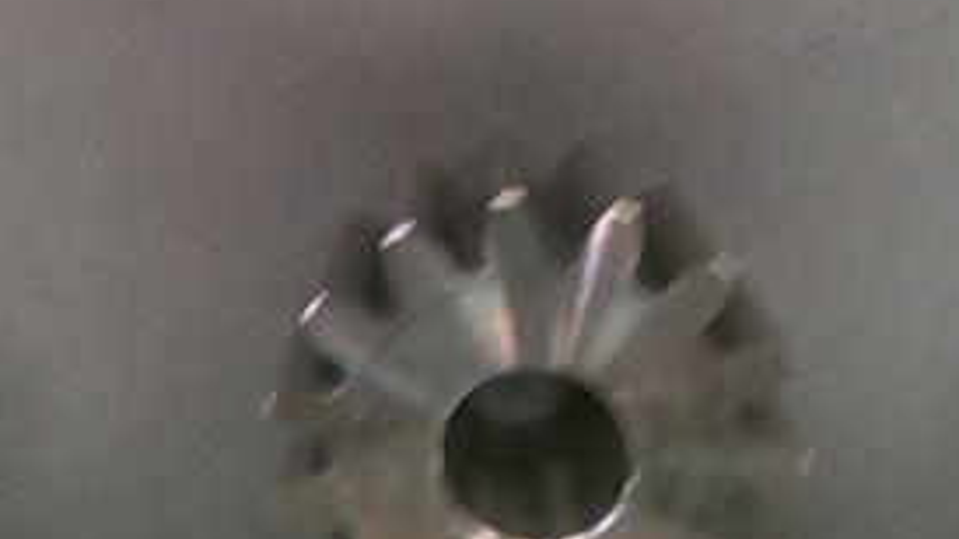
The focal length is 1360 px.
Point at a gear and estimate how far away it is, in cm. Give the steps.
Location: (523, 407)
Opposite edges: (300, 515), (776, 351)
Span in pixels = √((776 − 300)² + (515 − 351)²) = 503 px
Real span ≈ 4.0 cm
Depth = focal length × real span ÷ span in pixels = 1360 × 4.0 ÷ 503 = 10.8 cm
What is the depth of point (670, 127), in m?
0.12
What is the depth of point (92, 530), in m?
0.13
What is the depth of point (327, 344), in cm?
10.4
